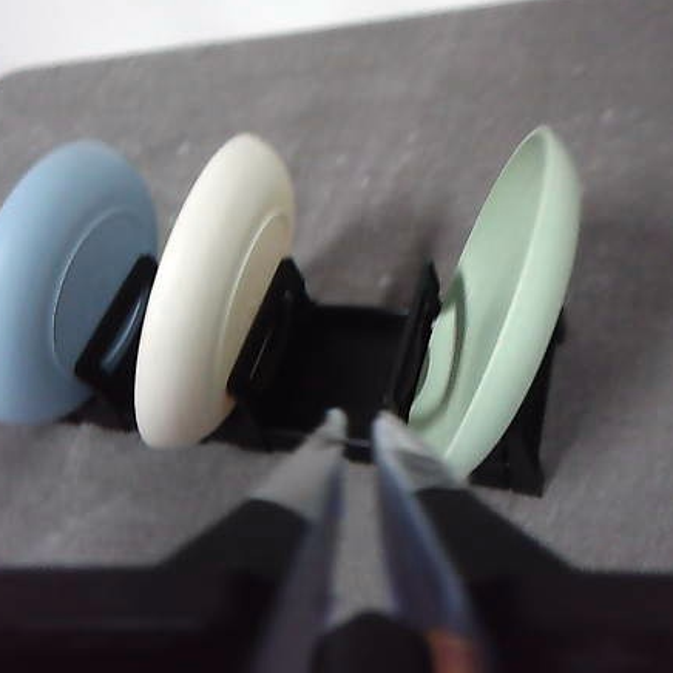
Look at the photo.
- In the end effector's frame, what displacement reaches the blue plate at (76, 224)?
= 17.4 centimeters left, 4.0 centimeters down, 30.3 centimeters forward
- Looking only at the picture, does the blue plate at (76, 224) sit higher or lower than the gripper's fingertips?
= higher
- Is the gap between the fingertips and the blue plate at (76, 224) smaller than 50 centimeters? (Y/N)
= Y
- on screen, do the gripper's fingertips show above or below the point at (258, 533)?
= above
